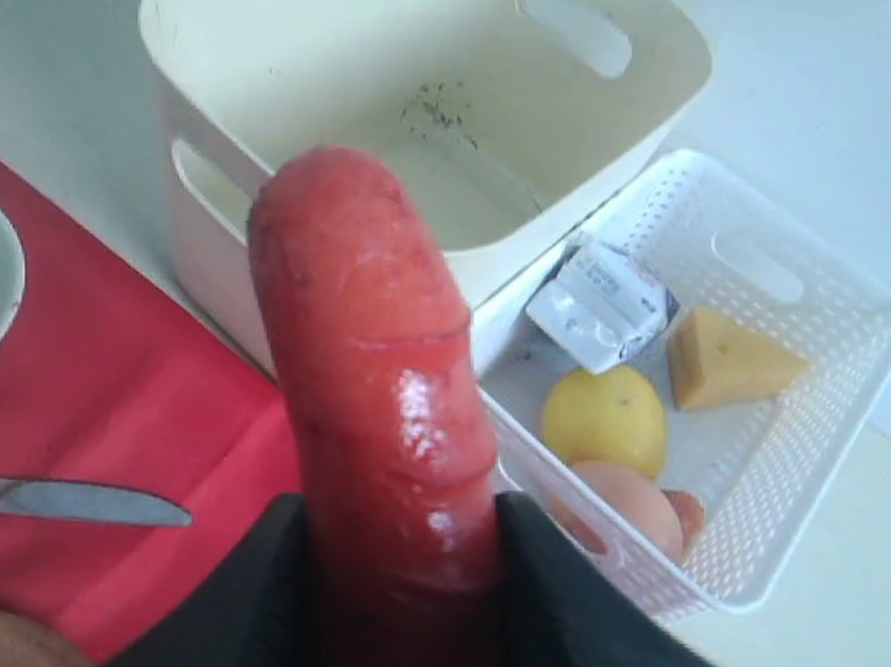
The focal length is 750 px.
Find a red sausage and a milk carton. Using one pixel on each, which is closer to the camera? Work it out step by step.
Red sausage: pixel (376, 399), depth ≈ 9.0 cm
Milk carton: pixel (603, 305), depth ≈ 33.9 cm
Comparison: 9.0 < 33.9
Closer to the camera: red sausage
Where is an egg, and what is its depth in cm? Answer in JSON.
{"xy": [646, 503], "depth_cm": 30.8}
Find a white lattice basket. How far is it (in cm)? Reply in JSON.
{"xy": [769, 399], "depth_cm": 43.6}
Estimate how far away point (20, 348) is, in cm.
34.5
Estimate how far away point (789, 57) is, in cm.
36.6
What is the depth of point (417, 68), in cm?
47.4
